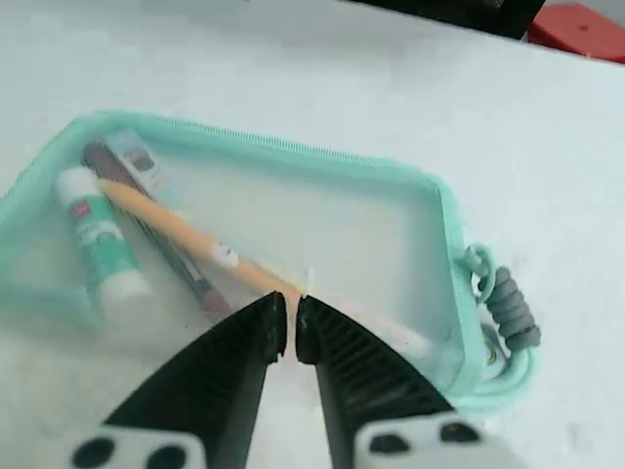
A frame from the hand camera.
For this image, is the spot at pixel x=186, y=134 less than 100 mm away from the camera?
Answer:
No.
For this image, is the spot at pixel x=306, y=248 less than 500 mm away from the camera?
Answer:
Yes.
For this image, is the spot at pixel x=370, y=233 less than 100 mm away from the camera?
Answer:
No.
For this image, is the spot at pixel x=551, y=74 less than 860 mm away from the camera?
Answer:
Yes.
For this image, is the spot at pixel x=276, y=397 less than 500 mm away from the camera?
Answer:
Yes.
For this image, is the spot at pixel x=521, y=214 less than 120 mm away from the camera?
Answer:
No.
